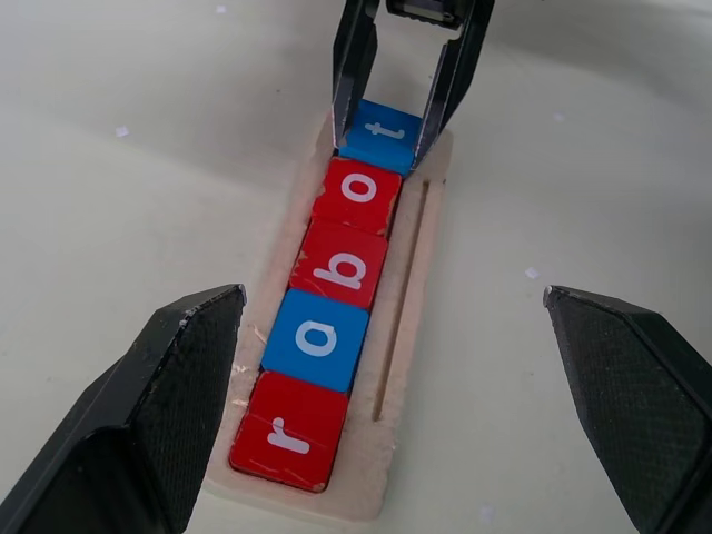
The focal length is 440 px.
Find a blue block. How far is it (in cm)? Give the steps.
Location: (317, 334)
Edge pixels: (273, 327), (359, 353)
Span in pixels = sqrt((359 - 273)^2 + (353 - 327)^2) = 90 px
Actual span ≈ 3.1 cm
Distance from the camera = focal length * actual span / span in pixels = 440 * 3.1 / 90 = 15.2 cm
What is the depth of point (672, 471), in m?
0.06
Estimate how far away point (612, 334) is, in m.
0.08
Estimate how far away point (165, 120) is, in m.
0.19
